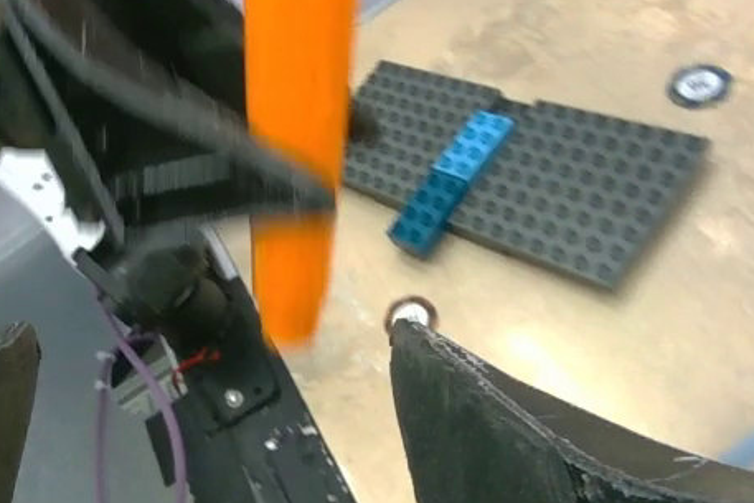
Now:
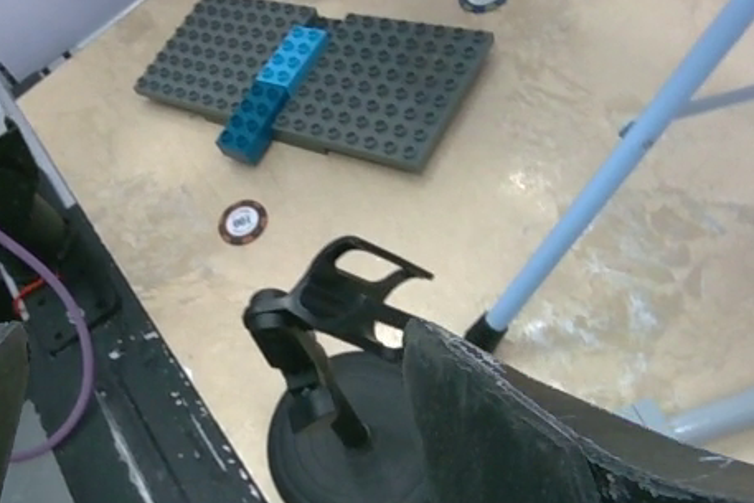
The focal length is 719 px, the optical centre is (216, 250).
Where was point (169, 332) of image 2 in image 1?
[328, 429]
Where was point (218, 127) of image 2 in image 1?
[389, 213]
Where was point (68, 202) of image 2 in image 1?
[229, 272]
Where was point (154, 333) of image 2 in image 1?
[312, 429]
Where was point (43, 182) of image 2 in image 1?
[203, 250]
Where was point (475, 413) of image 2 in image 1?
on the gripper
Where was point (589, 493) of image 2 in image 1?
on the gripper
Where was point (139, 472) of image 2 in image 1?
out of view
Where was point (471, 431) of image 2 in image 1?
on the gripper
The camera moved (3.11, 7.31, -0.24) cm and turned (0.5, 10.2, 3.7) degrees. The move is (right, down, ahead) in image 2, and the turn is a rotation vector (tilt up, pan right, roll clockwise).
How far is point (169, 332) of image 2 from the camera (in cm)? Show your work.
Same point in image 1: (328, 429)
Lens distortion: small
Corrected for the turn = (328, 429) rotated by (-0.5, -10.2, -3.7) degrees = (211, 430)
Parallax in y = 430 - 332 = 98 px
Pixels from centre = 430 - 250 = 180 px
Depth = (focal length × move down - pixels from centre × move ahead) / parallax = (719 × 7.31 - 180 × (-0.24)) / 98 = (5255.89 - (-43.2)) / 98 = 5299.09 / 98 = 54.1 cm
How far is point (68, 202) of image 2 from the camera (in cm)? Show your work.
Same point in image 1: (229, 272)
Lens distortion: small
Corrected for the turn = (229, 272) rotated by (-0.5, -10.2, -3.7) degrees = (102, 282)
Parallax in y = 282 - 202 = 80 px
Pixels from centre = 282 - 250 = 32 px
Depth = (focal length × move down - pixels from centre × move ahead) / parallax = (719 × 7.31 - 32 × (-0.24)) / 80 = (5255.89 - (-7.68)) / 80 = 5263.57 / 80 = 65.8 cm
